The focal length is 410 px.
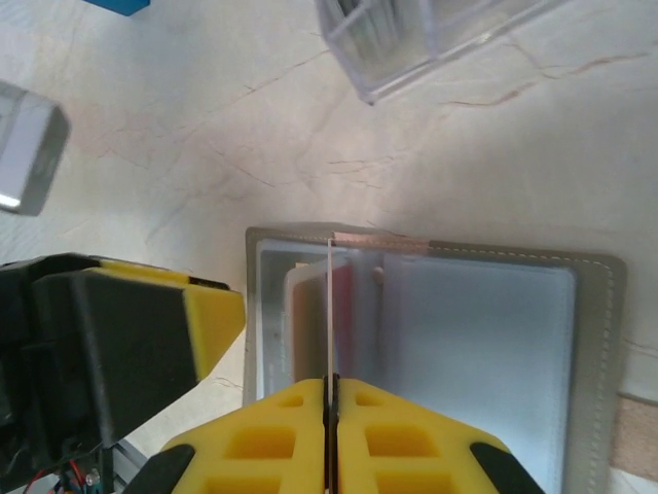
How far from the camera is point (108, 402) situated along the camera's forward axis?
5.23 inches

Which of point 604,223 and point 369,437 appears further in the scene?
point 604,223

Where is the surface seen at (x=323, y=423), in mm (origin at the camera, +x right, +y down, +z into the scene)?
(0, 31, 71)

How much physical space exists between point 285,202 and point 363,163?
0.048 m

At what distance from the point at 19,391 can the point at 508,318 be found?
0.518 ft

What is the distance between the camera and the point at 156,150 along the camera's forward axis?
26.7 cm

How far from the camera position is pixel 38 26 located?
390 mm

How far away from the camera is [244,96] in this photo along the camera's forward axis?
209 mm

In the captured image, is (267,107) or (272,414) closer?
(272,414)

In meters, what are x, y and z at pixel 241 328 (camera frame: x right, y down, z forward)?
(-0.036, 0.035, 0.178)

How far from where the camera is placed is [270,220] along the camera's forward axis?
0.203 m

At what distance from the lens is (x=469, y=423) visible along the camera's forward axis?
0.476 feet

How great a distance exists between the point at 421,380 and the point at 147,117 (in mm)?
240

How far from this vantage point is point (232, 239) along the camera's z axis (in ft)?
0.731

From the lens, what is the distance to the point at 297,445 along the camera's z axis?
0.208 ft

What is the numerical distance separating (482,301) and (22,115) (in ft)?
0.558

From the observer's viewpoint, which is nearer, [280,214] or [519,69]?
[519,69]

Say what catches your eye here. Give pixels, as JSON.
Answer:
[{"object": "edge-on card", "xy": [329, 298]}]
